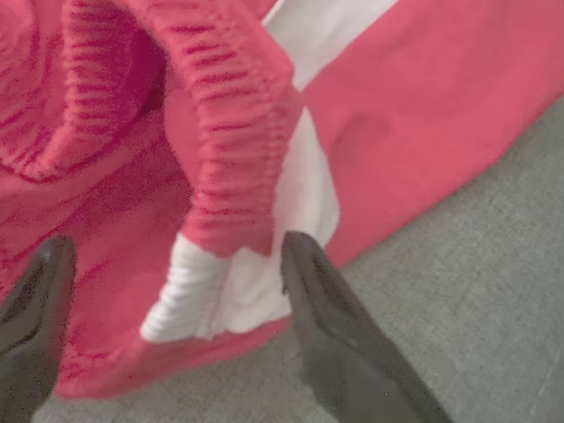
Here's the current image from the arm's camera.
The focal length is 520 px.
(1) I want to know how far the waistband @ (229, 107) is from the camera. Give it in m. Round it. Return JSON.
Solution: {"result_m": 0.09}
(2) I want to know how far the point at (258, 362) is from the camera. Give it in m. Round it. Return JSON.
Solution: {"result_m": 0.14}
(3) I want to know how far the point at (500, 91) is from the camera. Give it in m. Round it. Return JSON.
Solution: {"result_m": 0.18}
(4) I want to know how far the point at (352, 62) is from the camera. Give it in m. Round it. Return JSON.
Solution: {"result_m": 0.17}
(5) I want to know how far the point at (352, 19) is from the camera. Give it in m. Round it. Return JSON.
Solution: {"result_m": 0.16}
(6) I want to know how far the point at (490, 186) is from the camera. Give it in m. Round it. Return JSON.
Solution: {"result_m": 0.19}
